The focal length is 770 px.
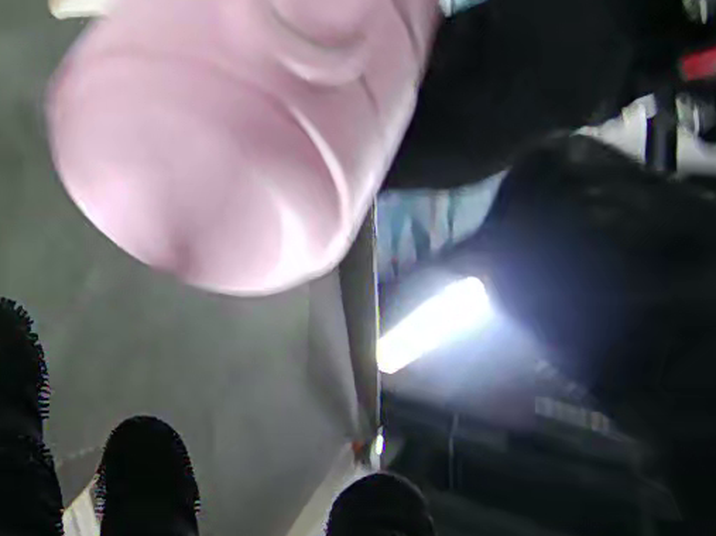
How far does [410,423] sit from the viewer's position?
3.776 metres

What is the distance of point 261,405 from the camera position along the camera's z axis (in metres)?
1.245

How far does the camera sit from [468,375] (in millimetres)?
3996

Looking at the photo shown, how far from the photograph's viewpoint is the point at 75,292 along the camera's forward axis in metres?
0.857

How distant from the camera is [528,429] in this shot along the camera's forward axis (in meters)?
3.739

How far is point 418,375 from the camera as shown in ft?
13.090

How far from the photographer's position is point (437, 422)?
3.783 metres
